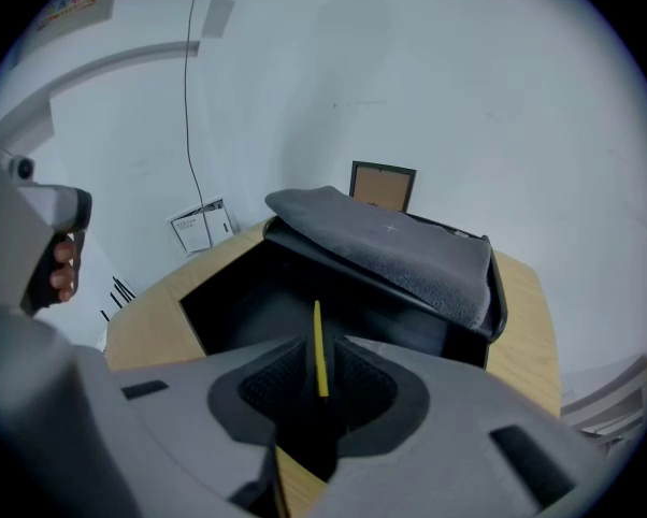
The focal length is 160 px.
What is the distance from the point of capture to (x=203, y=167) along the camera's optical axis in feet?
2.001

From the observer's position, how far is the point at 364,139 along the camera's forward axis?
0.301 m

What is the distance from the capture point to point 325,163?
0.401 metres

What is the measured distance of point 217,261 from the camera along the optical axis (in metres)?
0.255

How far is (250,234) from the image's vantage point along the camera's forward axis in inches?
12.37

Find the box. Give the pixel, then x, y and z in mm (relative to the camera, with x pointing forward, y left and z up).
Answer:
[249, 297], at (187, 91, -47)

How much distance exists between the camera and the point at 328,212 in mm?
172

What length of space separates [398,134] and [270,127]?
42.4 centimetres

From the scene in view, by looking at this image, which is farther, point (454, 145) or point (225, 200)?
point (225, 200)

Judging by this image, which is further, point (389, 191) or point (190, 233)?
point (190, 233)

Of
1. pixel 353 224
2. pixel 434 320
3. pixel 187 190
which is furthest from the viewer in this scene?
pixel 187 190

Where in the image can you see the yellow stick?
(318,324)

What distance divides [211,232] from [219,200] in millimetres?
189

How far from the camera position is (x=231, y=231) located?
0.723 m

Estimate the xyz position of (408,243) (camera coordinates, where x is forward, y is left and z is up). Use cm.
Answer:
(12.8, -7.2, 1.3)

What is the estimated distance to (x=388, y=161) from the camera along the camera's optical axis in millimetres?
298

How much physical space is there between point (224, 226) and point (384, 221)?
2.537 feet

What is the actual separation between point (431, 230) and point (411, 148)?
0.218m

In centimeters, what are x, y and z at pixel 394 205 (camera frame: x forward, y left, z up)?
(33.0, -15.6, 11.6)
